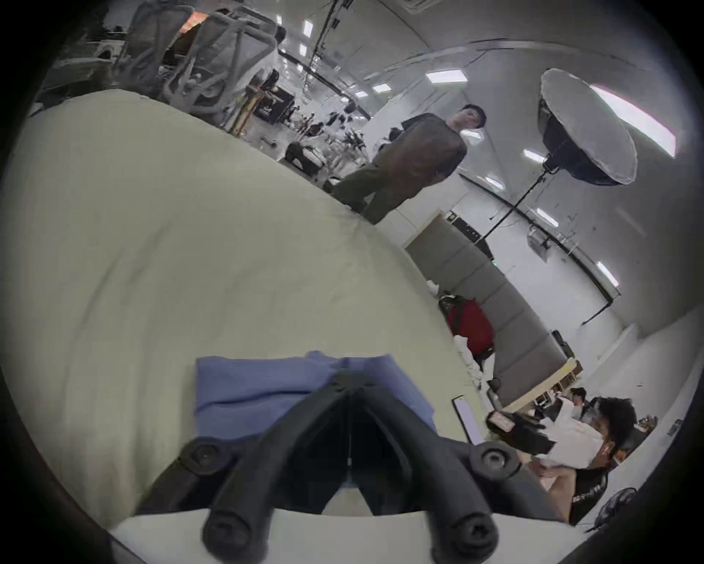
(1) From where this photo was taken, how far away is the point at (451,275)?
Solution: 42.3 in
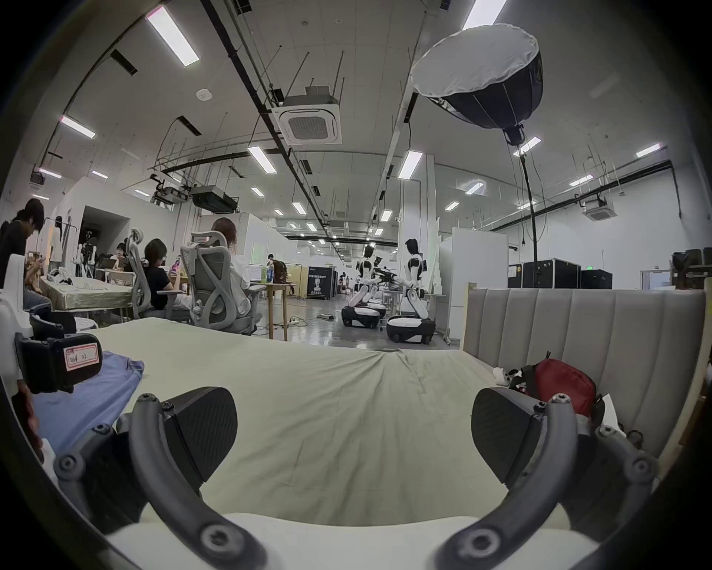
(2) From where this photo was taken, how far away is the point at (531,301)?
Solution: 23.2 in
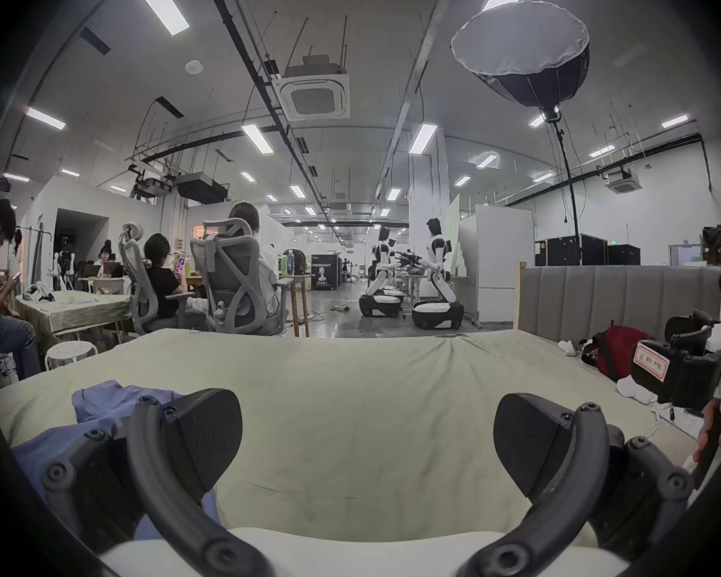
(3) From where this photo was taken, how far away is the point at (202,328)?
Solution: 56.0 in
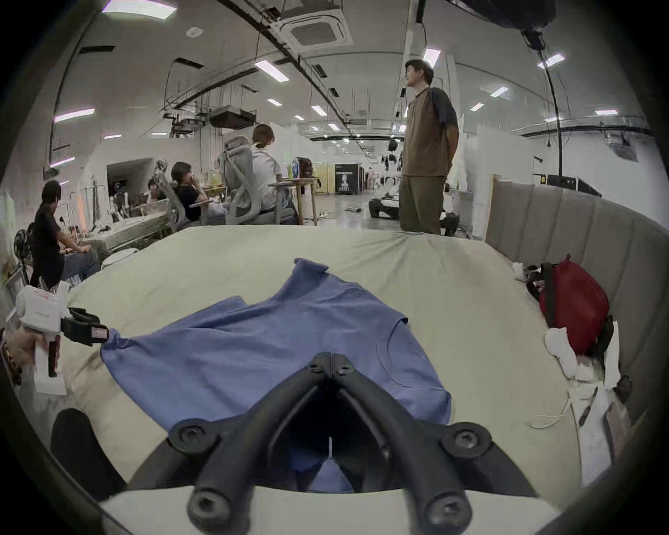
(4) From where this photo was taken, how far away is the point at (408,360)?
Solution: 10.5 in
